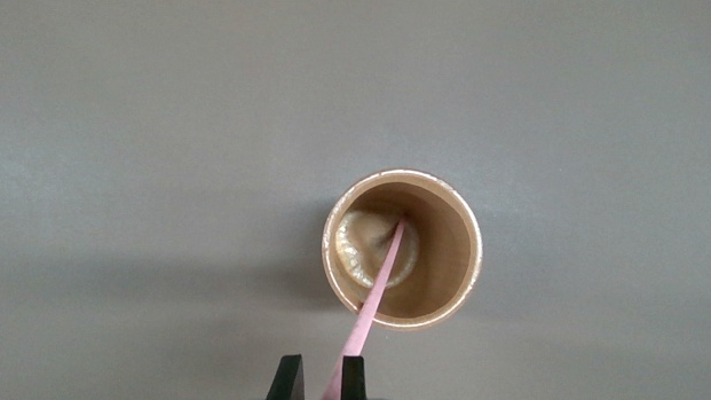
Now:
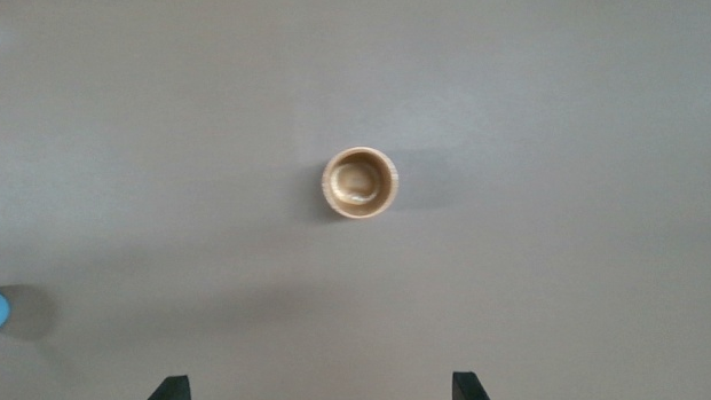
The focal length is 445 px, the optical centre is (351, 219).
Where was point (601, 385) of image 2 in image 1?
out of view
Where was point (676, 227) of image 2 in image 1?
out of view
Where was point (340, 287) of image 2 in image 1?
out of view
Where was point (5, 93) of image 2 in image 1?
out of view
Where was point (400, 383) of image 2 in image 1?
out of view
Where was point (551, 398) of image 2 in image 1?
out of view
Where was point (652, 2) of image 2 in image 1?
out of view
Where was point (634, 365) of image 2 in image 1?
out of view
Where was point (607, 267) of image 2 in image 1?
out of view
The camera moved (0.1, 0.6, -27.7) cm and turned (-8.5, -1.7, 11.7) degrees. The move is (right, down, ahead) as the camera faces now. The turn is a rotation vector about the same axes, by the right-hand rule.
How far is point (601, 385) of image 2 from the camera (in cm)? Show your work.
Match in image 1: out of view, so can't triangulate
Depth by eye ≈ 64.7 cm
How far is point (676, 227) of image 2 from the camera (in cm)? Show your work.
Match in image 1: out of view, so can't triangulate
Depth by eye ≈ 62.5 cm
